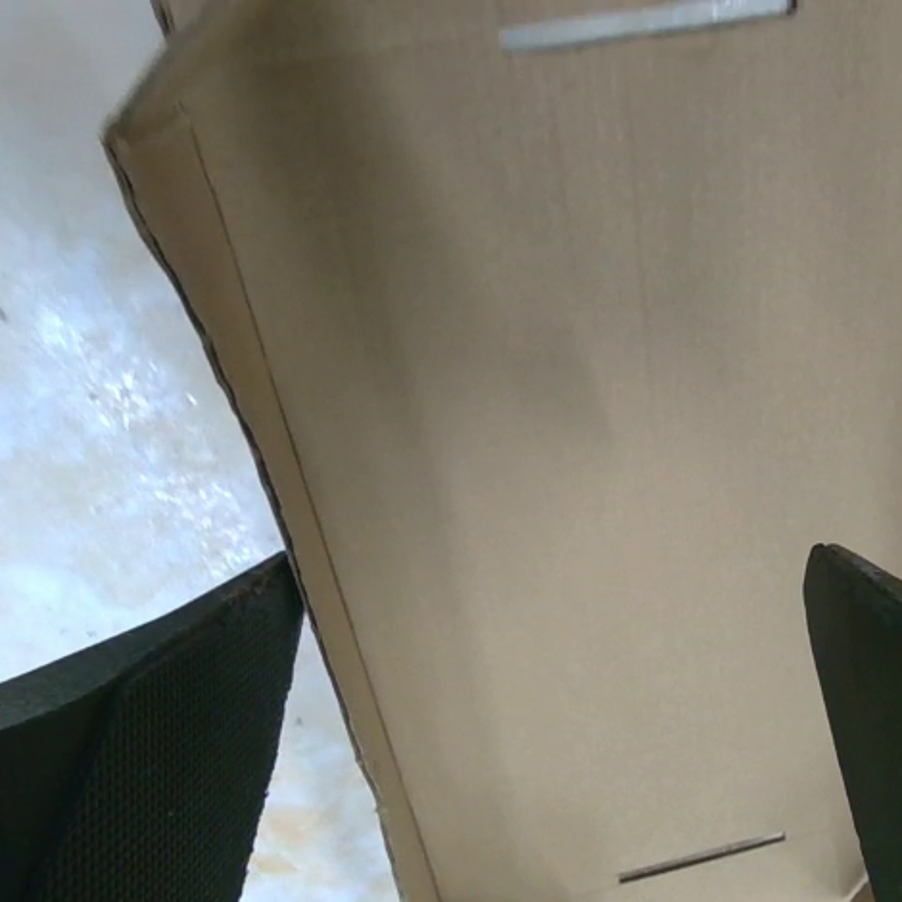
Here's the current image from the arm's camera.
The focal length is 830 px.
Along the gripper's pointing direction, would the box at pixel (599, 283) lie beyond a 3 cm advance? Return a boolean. True
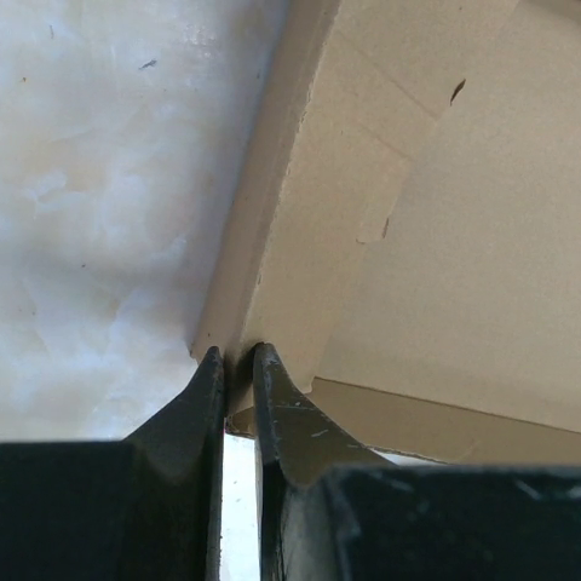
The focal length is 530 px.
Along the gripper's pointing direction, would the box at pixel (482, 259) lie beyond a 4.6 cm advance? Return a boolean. True
